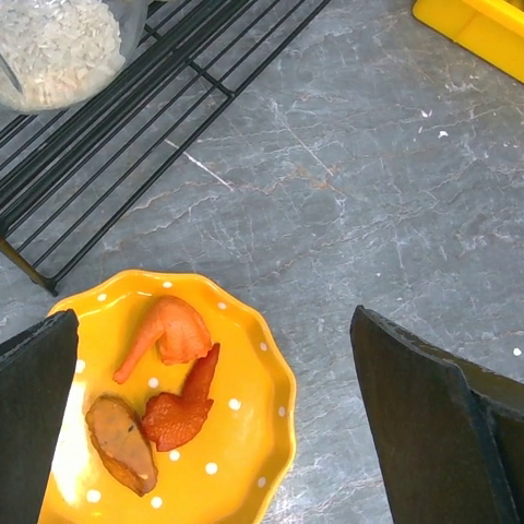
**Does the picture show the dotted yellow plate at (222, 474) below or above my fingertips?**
Below

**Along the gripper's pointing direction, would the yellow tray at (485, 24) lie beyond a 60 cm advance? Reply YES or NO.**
NO

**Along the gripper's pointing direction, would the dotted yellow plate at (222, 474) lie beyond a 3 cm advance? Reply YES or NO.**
NO

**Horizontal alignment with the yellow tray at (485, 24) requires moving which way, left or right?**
Right

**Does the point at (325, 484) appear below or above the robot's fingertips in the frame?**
Below

